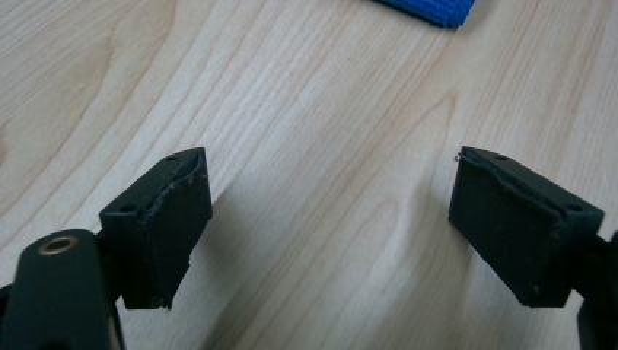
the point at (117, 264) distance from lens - 6 centimetres
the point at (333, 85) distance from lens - 12 centimetres
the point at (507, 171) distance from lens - 7 centimetres
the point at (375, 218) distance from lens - 10 centimetres
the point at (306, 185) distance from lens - 10 centimetres
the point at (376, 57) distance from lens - 13 centimetres
